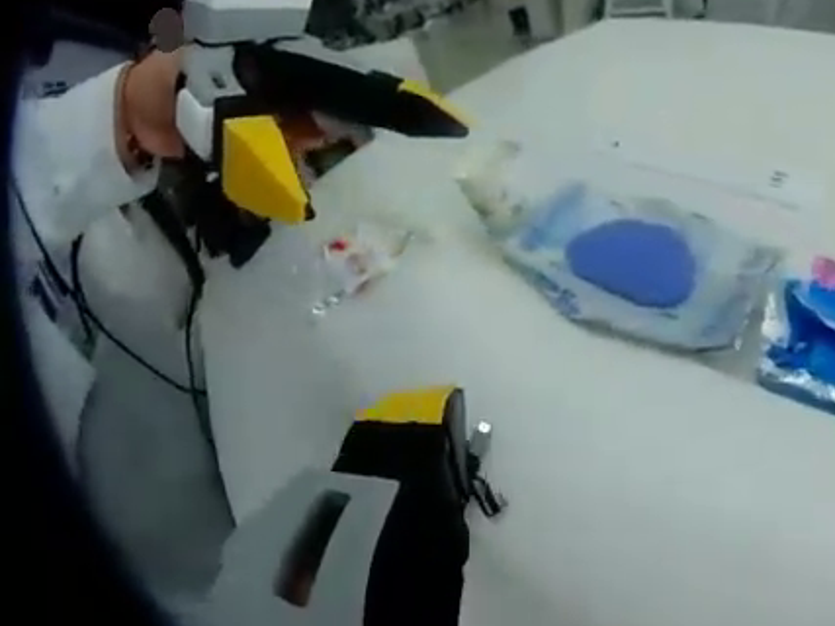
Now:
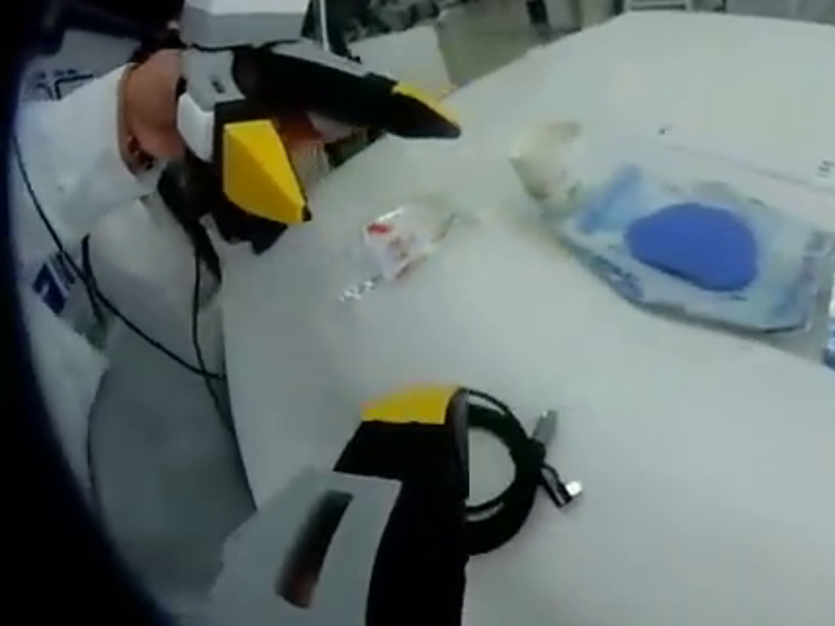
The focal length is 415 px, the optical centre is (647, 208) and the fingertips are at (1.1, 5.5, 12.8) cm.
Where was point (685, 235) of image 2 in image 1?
[624, 252]
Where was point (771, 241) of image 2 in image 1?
[708, 258]
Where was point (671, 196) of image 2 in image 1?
[613, 212]
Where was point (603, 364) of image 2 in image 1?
[538, 380]
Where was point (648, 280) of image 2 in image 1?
[585, 297]
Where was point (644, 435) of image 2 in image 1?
[573, 450]
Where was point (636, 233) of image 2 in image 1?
[576, 250]
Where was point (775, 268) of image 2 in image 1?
[709, 286]
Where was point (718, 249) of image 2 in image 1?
[655, 266]
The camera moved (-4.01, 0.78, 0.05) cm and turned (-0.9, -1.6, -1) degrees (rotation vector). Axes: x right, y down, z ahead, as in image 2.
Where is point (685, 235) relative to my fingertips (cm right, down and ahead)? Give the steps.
Match in image 1: (624, 252)
Lens distortion: small
With the camera's turn undone = (624, 252) rotated by (0.9, 1.6, 1) degrees = (635, 245)
Disparity in x = 635 - 685 = -50 px
Pixels from centre = 635 - 647 = -12 px
Depth = (focal length × move right - pixels from centre × move ahead) / disparity = (415 × (-4.01) - (-12) × 0.05) / (-50) = (-1664.15 - (-0.6)) / (-50) = -1663.55 / (-50) = 33.3 cm
Right of the camera = (x - centre x) × depth / focal length = (685 - 647) × 33.3 / 415 = 3.0 cm
Down from the camera = (y - centre y) × depth / focal length = (235 - 208) × 33.3 / 415 = 2.2 cm
Offset = (right, down, depth) - fingertips = (3.0, 2.2, 33.3) - (1.1, 5.5, 12.8) = (1.9, -3.3, 20.5) cm
Between the fingers? no
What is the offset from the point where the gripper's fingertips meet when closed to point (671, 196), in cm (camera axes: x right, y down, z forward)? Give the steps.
Match in image 1: (613, 212)
Lens distortion: small
With the camera's turn undone = (613, 212) rotated by (0.9, 1.6, 1) degrees = (625, 205)
Disparity in x = 625 - 671 = -46 px
Pixels from centre = 625 - 647 = -22 px
Depth = (focal length × move right - pixels from centre × move ahead) / disparity = (415 × (-4.01) - (-22) × 0.05) / (-46) = (-1664.15 - (-1.1)) / (-46) = -1663.05 / (-46) = 36.2 cm
Right of the camera = (x - centre x) × depth / focal length = (671 - 647) × 36.2 / 415 = 2.1 cm
Down from the camera = (y - centre y) × depth / focal length = (196 - 208) × 36.2 / 415 = -1.0 cm
Offset = (right, down, depth) - fingertips = (2.1, -1.0, 36.2) - (1.1, 5.5, 12.8) = (1.0, -6.5, 23.4) cm
Between the fingers? no
